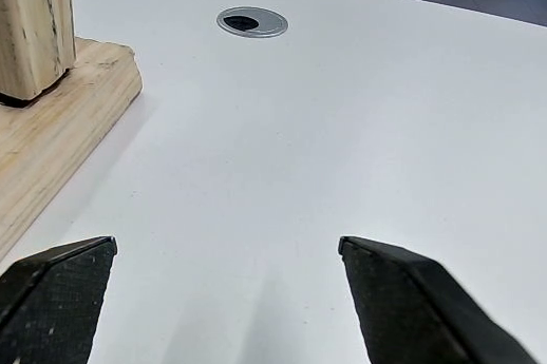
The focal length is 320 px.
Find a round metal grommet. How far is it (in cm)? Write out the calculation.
Pixel: (242, 21)
Opposite edges: (216, 19), (287, 26)
Apparent size = √((287 − 216)² + (26 − 19)²) = 71 px
Actual size ≈ 6.0 cm
Depth = focal length × actual size / apparent size = 320 × 6.0 / 71 = 27.0 cm
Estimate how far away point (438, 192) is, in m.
0.165
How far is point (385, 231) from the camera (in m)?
0.148
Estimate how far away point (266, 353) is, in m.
0.112
